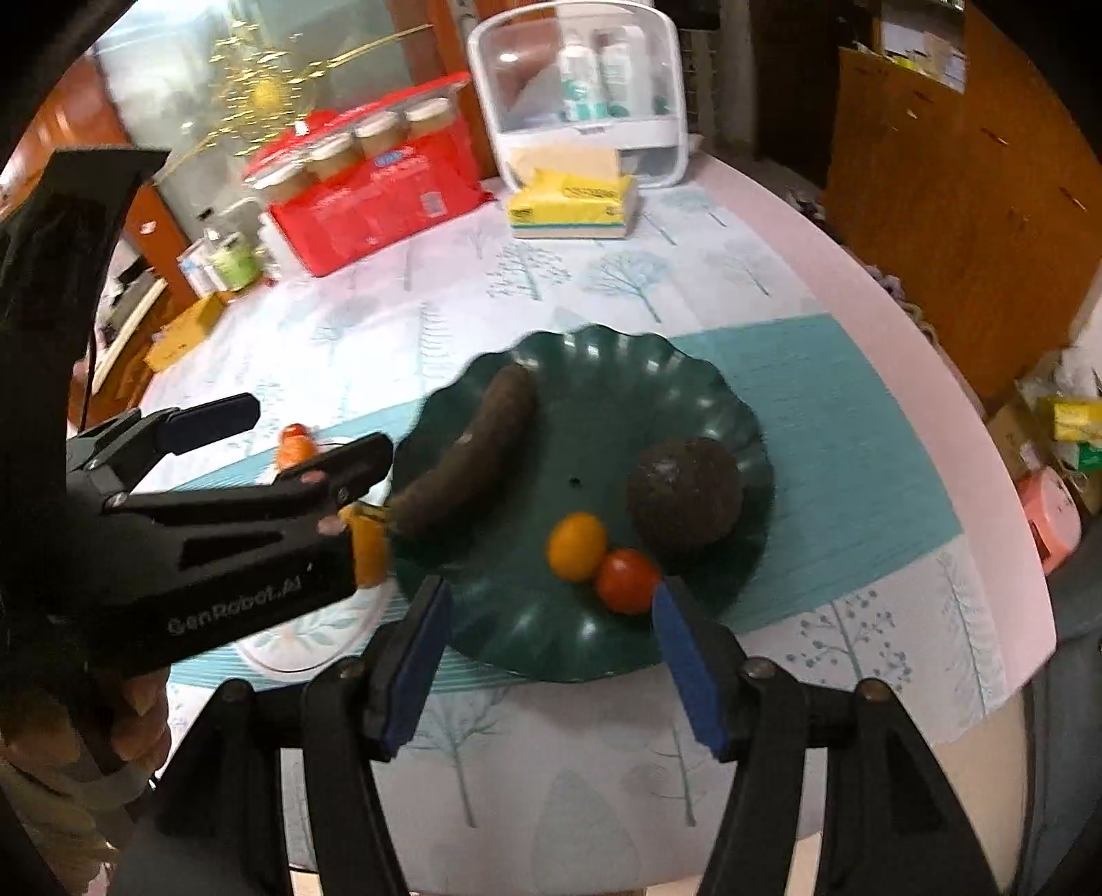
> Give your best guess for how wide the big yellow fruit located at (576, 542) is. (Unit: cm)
3 cm
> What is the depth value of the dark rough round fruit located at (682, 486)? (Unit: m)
0.20 m
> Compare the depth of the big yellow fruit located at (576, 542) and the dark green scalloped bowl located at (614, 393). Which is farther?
The dark green scalloped bowl
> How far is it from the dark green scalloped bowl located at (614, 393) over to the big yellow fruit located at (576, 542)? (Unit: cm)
12 cm
